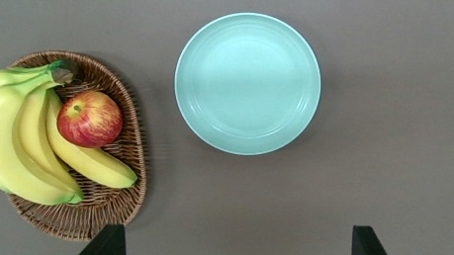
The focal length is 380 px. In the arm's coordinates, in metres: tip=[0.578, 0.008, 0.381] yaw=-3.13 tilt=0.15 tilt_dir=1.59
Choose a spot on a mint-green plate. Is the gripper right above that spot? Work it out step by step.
Mint-green plate: at (246, 72)
Spot straight below the gripper: (256, 70)
Gap right in the image ~ -0.013 m
Gap up in the image ~ -0.003 m
Image right, in the arm's axes = (cos(yaw), sin(yaw)) = (cos(-3.13), sin(-3.13)) = (-1.000, -0.012)
Image up, in the arm's axes = (-sin(yaw), cos(yaw)) = (0.012, -1.000)
Move = gap right * image right + gap up * image up = -0.013 * (-1.000, -0.012) + (-0.003) * (0.012, -1.000) = (0.013, 0.003) m
Goal = tip + move = (0.578, 0.008) + (0.013, 0.003) = (0.591, 0.011) m
Length of the move = sqrt(0.013**2 + 0.003**2) = 0.013 m
Lined up (within 0.02 m)? 0.013 < 0.02, so yes
